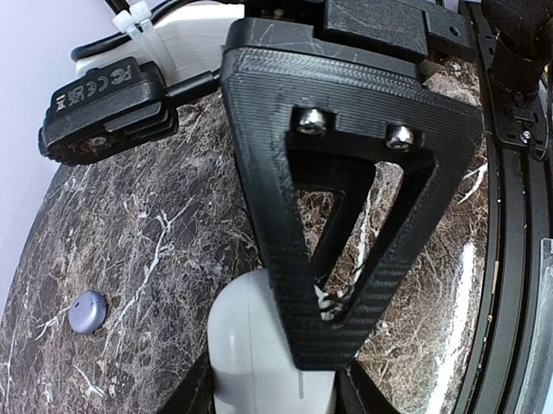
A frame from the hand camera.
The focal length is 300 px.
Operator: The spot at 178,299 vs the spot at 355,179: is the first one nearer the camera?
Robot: Nope
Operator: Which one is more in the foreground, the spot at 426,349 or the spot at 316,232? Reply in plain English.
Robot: I'd say the spot at 426,349.
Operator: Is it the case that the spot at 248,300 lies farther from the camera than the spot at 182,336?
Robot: Nope
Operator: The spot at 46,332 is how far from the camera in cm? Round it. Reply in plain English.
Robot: Somewhere near 34 cm.
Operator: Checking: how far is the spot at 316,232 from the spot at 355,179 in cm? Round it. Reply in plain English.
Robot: Looks like 15 cm.
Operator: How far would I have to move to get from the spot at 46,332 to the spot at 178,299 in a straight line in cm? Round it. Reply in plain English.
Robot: Roughly 27 cm in a straight line.
